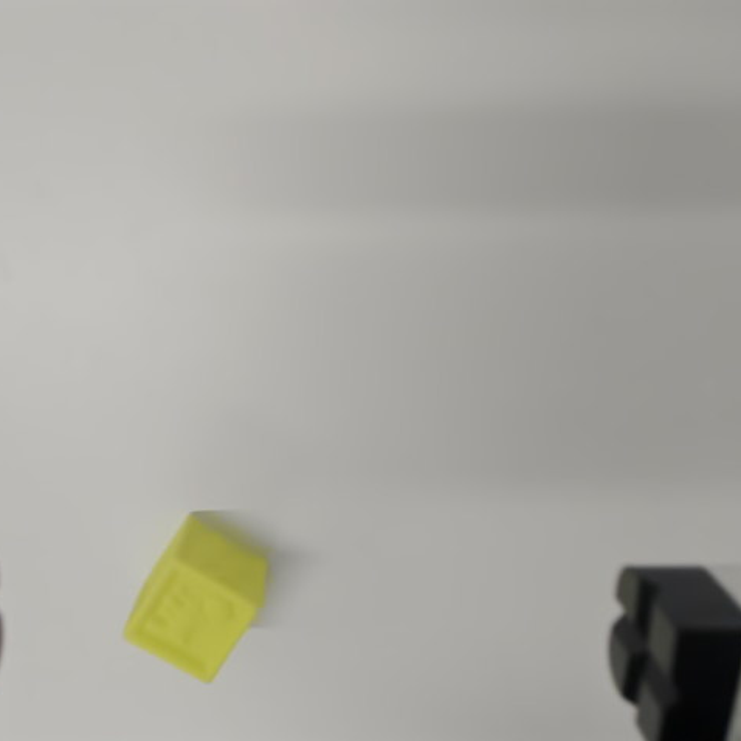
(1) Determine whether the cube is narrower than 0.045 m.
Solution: No
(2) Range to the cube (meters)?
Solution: 0.409 m
